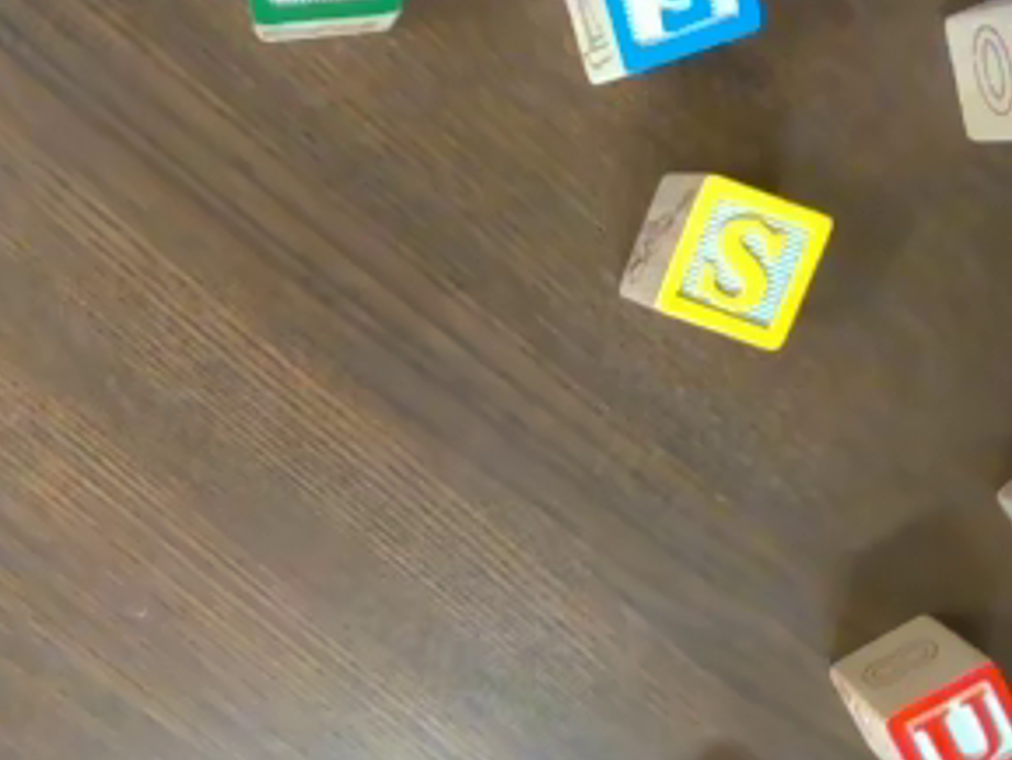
If the yellow block seen at (754, 243) were in the middle of the frame, which direction, left or right, would the camera turn to put the red-lettered cube seen at (922, 688) there instead?
Answer: right
Suppose someone at the camera is told the yellow block seen at (754, 243) is leftward of the red-lettered cube seen at (922, 688). Were they told the truth?
Answer: yes
